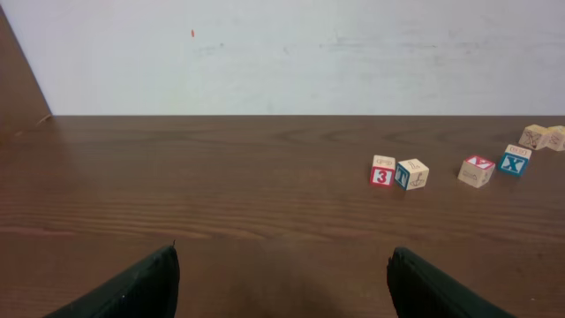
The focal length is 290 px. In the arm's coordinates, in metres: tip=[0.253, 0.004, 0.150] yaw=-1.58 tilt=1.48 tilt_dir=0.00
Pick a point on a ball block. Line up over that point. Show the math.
Ball block: at (383, 162)
Where the gripper would land: below the image
Error right in the image ≈ 0.133 m
Error up in the image ≈ 0.267 m
Image right, in the arm's axes = (cos(yaw), sin(yaw)) = (cos(-1.58), sin(-1.58)) = (-0.009, -1.000)
Image up, in the arm's axes = (-sin(yaw), cos(yaw)) = (1.000, -0.009)
Move = error right × image right + error up × image up = 0.133 × (-0.009, -1.000) + 0.267 × (1.000, -0.009) = (0.266, -0.135) m
Goal = tip + move = (0.253, 0.004) + (0.266, -0.135) = (0.519, -0.131) m
Length of the move = √(0.266² + (-0.135)²) = 0.298 m
Lined up to begin with (within 0.02 m)? 0.298 ≥ 0.02, so no
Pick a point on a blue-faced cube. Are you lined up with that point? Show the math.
Blue-faced cube: at (515, 160)
Where the gripper would land: below the image
Error right in the image ≈ 0.323 m
Error up in the image ≈ 0.280 m
Image right, in the arm's axes = (cos(yaw), sin(yaw)) = (cos(-1.58), sin(-1.58)) = (-0.009, -1.000)
Image up, in the arm's axes = (-sin(yaw), cos(yaw)) = (1.000, -0.009)
Move = error right × image right + error up × image up = 0.323 × (-0.009, -1.000) + 0.280 × (1.000, -0.009) = (0.277, -0.326) m
Goal = tip + move = (0.253, 0.004) + (0.277, -0.326) = (0.530, -0.322) m
Length of the move = √(0.277² + (-0.326)²) = 0.428 m
Lined up (within 0.02 m)? 0.428 ≥ 0.02, so no
